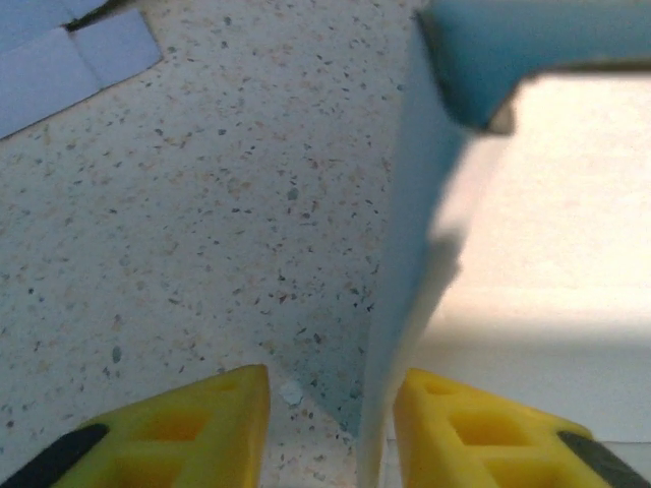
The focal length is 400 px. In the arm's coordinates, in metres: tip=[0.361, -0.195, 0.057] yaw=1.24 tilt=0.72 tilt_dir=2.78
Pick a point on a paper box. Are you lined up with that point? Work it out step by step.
Paper box: at (532, 320)
Where the gripper would land if lowered vertically: (328, 374)
Error right in the picture ~ 0.059 m
Error up in the picture ~ 0.017 m
Picture right, in the arm's axes = (cos(yaw), sin(yaw)) = (cos(1.24), sin(1.24)) = (0.325, 0.946)
Picture up, in the arm's axes = (-sin(yaw), cos(yaw)) = (-0.946, 0.325)
Move = error right * picture right + error up * picture up = 0.059 * (0.325, 0.946) + 0.017 * (-0.946, 0.325) = (0.003, 0.061) m
Goal = tip + move = (0.361, -0.195) + (0.003, 0.061) = (0.364, -0.134) m
Length of the move = sqrt(0.003**2 + 0.061**2) = 0.061 m
Lined up (within 0.02 m)? 0.061 >= 0.02, so no
